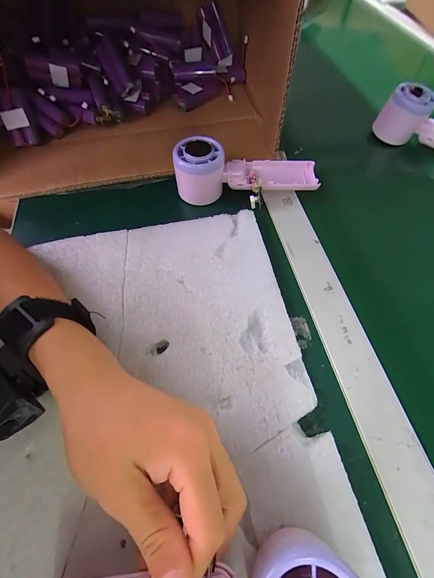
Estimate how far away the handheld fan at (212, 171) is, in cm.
30.9
